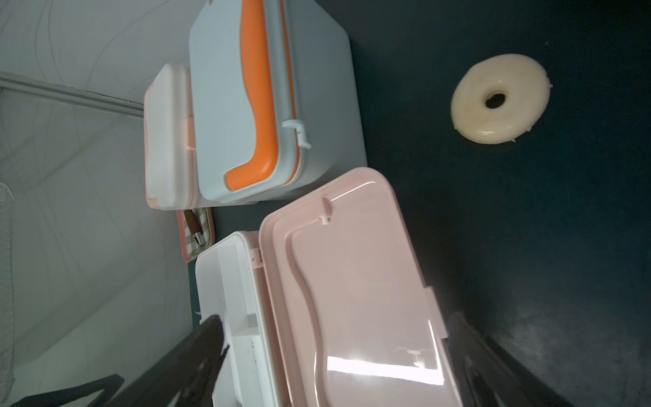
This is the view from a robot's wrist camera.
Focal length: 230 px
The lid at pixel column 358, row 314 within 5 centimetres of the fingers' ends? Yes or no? no
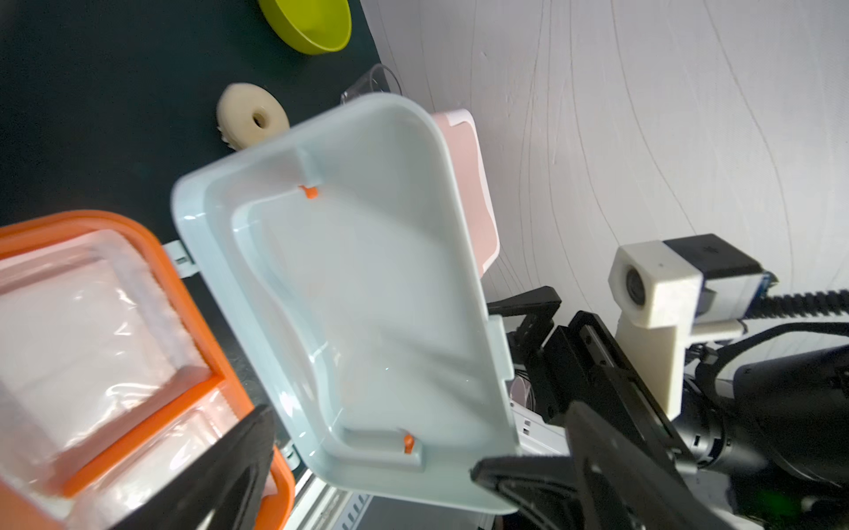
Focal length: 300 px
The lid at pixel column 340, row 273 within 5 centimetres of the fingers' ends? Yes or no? no
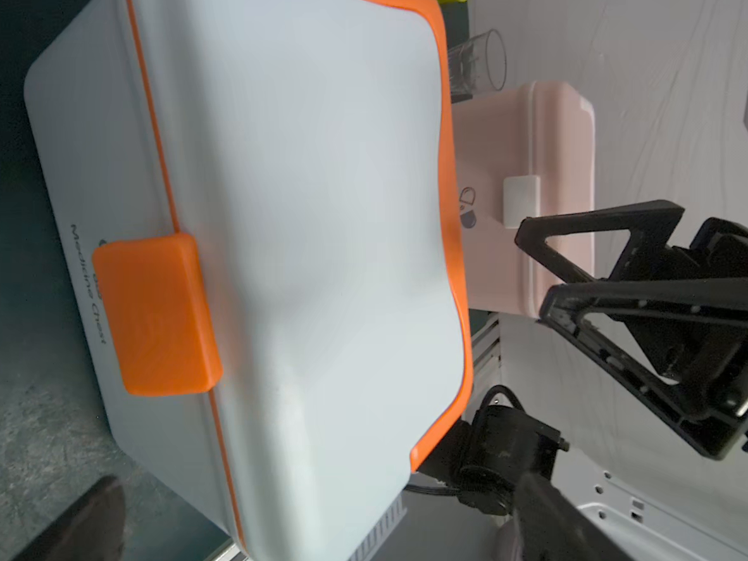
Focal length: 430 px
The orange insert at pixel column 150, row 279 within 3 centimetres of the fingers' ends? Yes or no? no
